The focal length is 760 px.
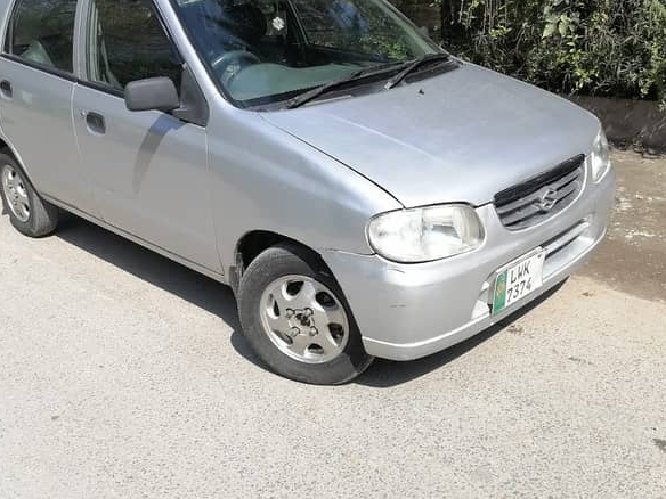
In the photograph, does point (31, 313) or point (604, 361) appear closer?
point (604, 361)

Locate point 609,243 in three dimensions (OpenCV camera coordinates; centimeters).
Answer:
(177, -4, 487)

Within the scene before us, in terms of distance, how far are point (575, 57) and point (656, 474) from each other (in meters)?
4.37

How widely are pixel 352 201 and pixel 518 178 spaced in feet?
2.43

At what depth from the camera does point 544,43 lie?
21.2 feet

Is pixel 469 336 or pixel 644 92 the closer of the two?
pixel 469 336

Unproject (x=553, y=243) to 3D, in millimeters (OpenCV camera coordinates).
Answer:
(1003, -29, 3453)

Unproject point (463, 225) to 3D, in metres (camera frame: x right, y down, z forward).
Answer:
(0.52, -0.10, 3.05)

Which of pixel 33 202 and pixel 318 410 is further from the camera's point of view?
pixel 33 202

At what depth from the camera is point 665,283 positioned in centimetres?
433

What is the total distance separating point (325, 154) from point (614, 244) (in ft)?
8.33

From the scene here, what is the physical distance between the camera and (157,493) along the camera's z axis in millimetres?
2914

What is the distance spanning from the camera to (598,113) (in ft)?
21.5

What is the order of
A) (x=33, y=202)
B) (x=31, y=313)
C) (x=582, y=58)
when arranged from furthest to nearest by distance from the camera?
(x=582, y=58) > (x=33, y=202) > (x=31, y=313)

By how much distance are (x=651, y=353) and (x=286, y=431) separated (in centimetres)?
178

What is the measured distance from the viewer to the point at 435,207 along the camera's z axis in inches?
117

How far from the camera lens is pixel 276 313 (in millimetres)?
3521

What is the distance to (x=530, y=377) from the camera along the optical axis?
11.4 ft

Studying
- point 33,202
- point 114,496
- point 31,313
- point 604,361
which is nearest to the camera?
point 114,496

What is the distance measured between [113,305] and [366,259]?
204 centimetres

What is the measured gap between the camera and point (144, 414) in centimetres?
341

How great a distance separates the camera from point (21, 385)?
369cm

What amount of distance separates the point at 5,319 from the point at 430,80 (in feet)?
8.97
